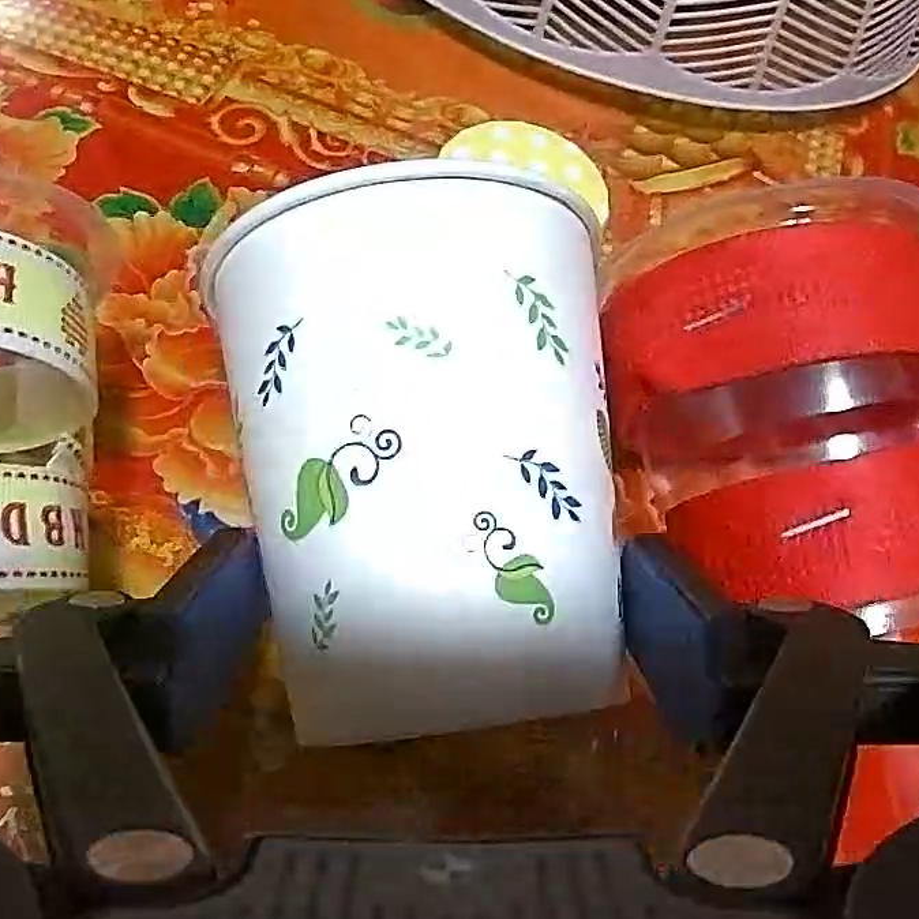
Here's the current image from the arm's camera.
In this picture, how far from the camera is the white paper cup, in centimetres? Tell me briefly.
That's 13.0 cm.

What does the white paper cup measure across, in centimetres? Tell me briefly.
4.9 cm wide.

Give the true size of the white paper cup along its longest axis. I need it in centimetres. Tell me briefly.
Maybe 7.4 cm.

